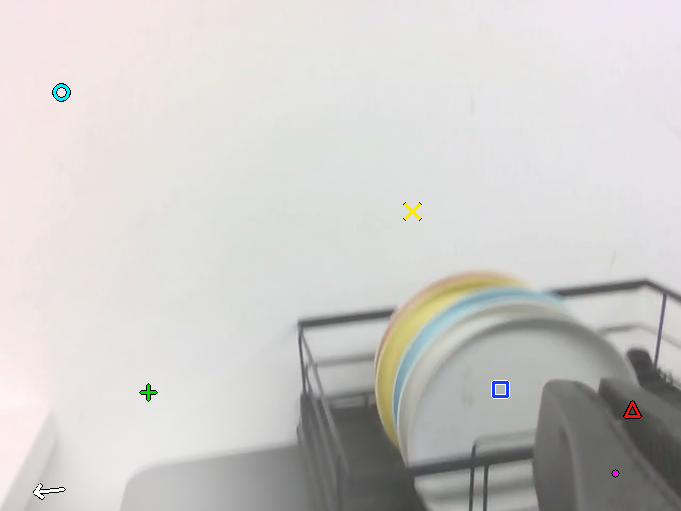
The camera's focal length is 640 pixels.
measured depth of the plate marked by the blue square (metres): 0.528
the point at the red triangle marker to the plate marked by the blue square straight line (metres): 0.448
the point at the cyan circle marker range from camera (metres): 0.625
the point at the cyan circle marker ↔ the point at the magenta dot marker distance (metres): 0.652
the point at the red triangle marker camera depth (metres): 0.097
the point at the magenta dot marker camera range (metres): 0.080
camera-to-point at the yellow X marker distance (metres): 0.711
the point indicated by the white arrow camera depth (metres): 0.745
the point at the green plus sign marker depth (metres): 0.732
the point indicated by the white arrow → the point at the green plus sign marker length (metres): 0.178
